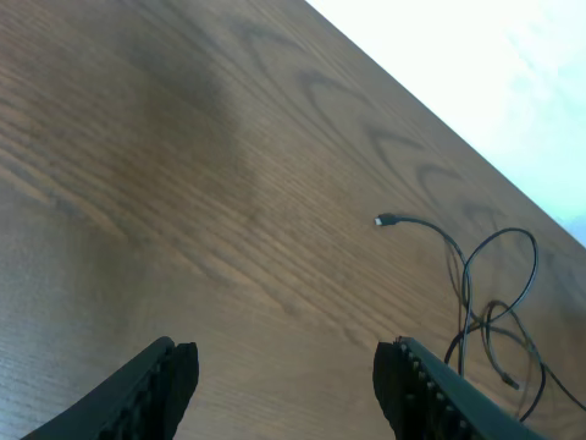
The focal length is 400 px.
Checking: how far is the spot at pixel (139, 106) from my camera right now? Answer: 0.346 meters
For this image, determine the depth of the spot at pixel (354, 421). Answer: 0.412 meters
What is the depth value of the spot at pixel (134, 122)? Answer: 0.341 meters
